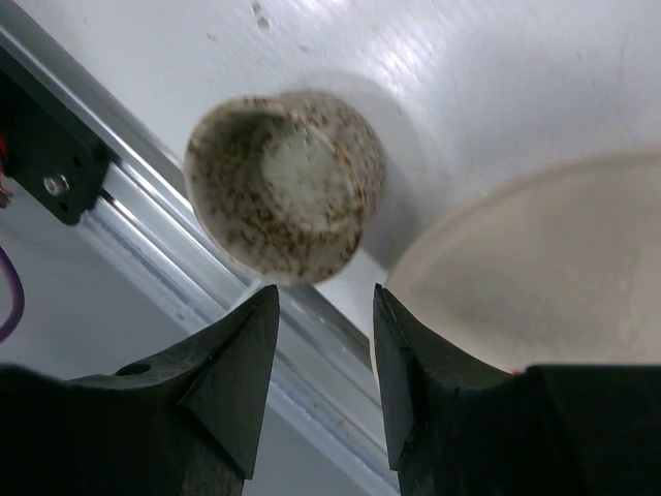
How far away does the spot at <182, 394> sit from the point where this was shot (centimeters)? 6.2 centimeters
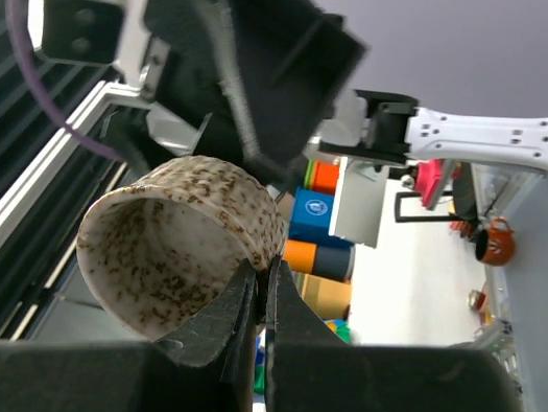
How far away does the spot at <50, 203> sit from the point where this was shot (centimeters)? 330.8 centimeters
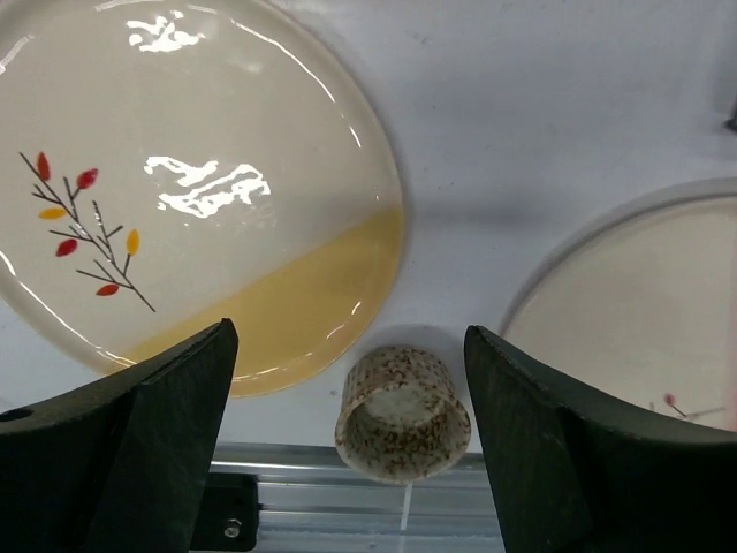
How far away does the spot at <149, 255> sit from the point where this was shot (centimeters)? 22.8 centimeters
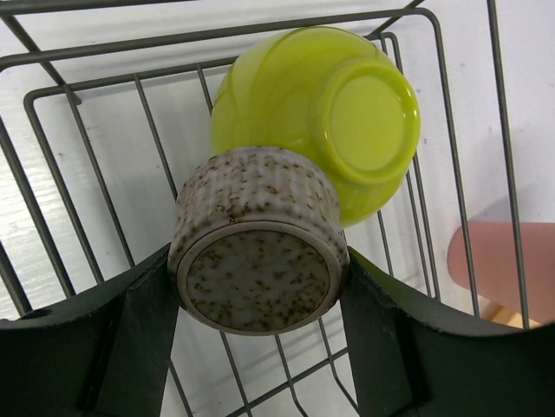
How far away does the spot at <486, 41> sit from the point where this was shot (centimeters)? 28.5 centimeters
